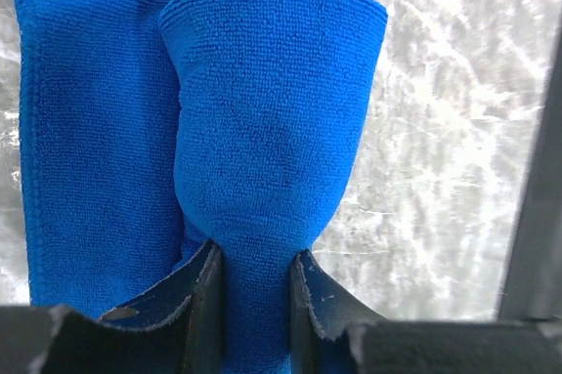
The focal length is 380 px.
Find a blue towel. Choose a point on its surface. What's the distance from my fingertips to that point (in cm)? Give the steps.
Where the fingertips would meet: pixel (261, 245), depth ≈ 14.9 cm
Blue towel: pixel (272, 56), depth ≈ 10.5 cm
Forward = object depth − fingertip depth = 10.5 − 14.9 = -4.4 cm
Right of the fingertips ≈ 0.5 cm
Down from the fingertips ≈ -5.7 cm
Straight-line distance = √(forward² + right² + down²) = √((-4.4)² + 0.5² + (-5.7)²) = 7.2 cm
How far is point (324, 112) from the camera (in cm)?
11.2
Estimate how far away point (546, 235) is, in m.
0.295
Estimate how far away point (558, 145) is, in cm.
27.2
